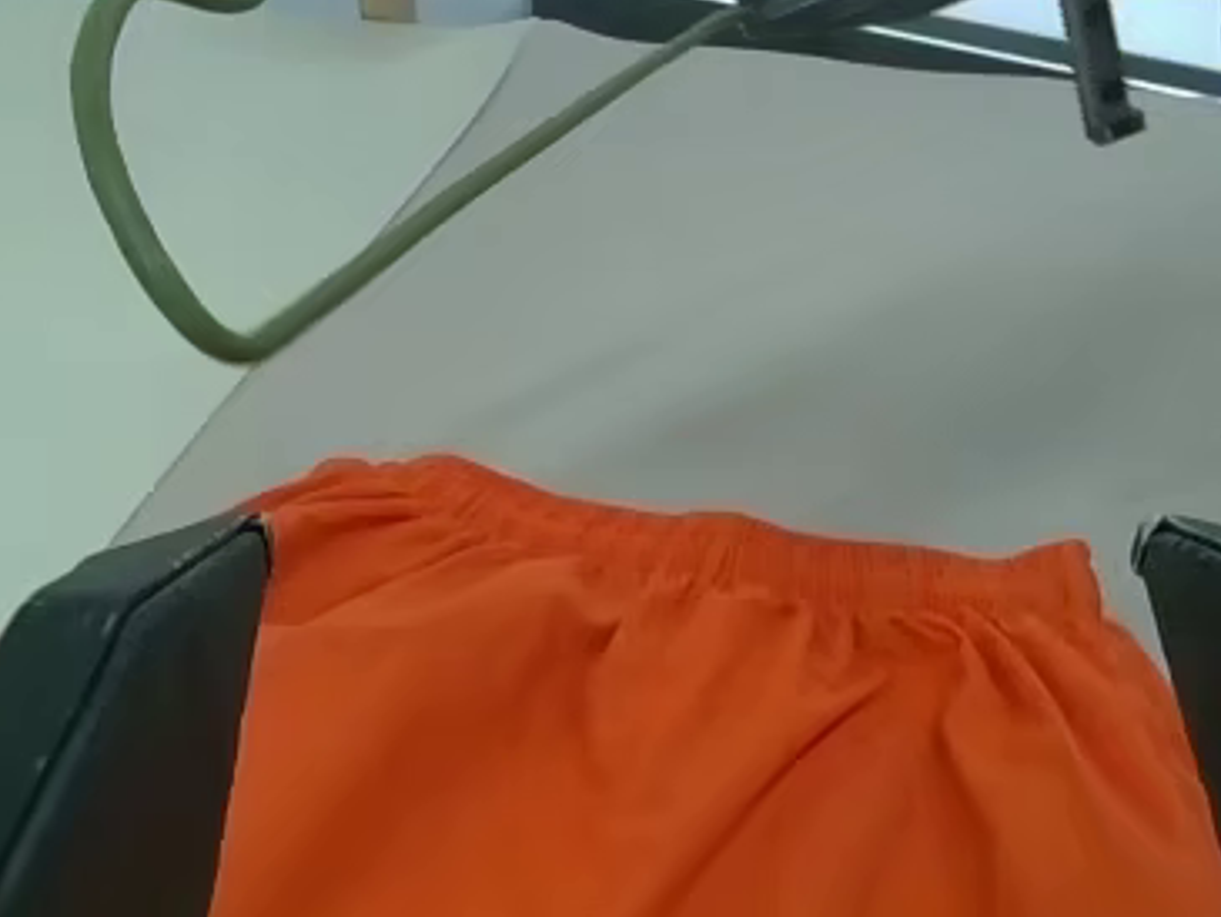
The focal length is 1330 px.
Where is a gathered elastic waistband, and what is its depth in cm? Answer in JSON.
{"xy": [690, 550], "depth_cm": 43.5}
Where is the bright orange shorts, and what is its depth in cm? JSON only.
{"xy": [704, 868], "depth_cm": 33.1}
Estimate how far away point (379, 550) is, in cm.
42.2
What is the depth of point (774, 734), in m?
0.361
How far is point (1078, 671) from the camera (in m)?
0.367
